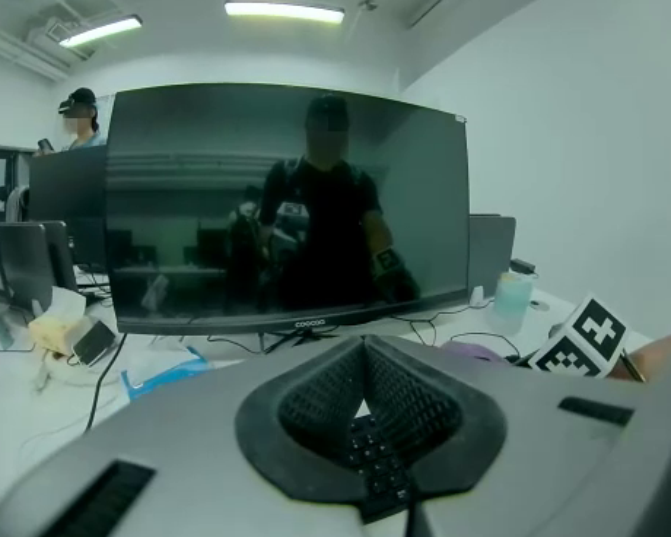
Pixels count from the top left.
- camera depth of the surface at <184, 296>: 30 centimetres
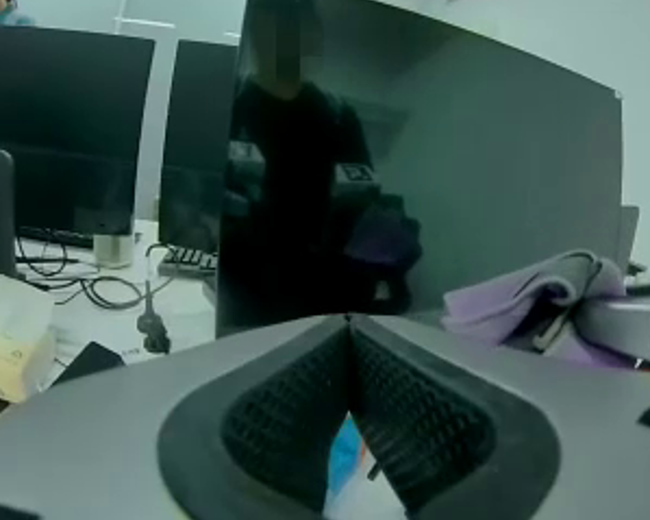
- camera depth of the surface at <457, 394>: 7 centimetres
